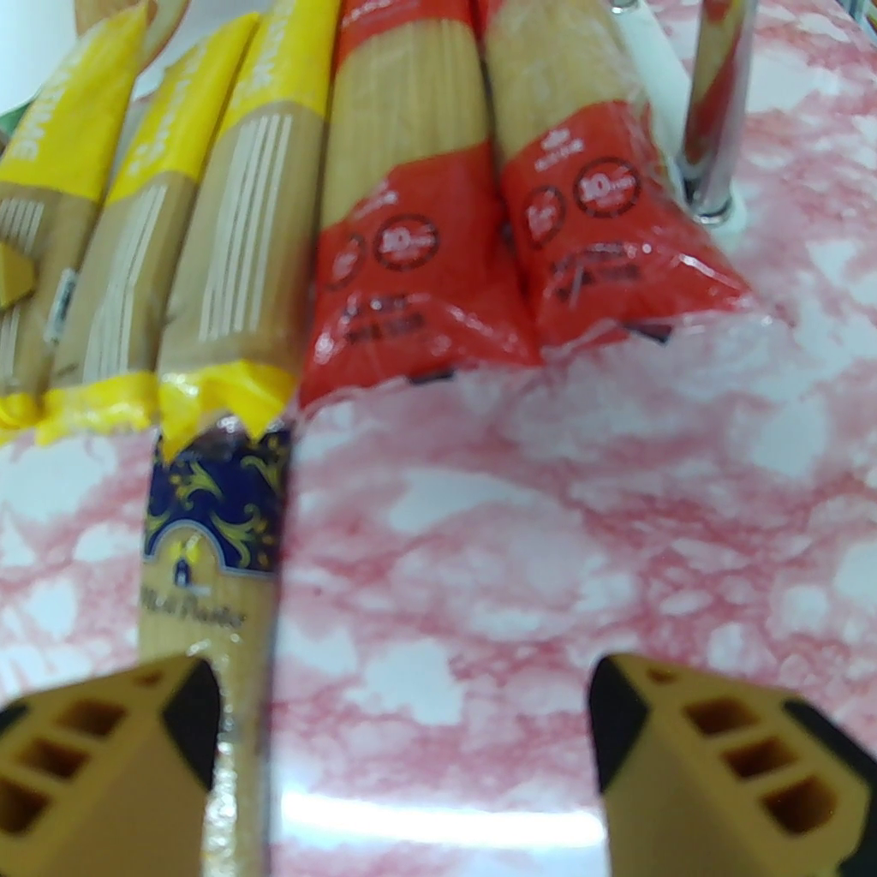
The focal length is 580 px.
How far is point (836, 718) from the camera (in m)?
0.165
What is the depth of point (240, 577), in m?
0.248
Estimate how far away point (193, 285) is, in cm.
20.5
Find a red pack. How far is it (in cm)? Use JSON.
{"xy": [417, 281], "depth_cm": 16.9}
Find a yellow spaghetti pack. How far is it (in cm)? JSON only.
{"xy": [105, 360], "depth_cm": 21.6}
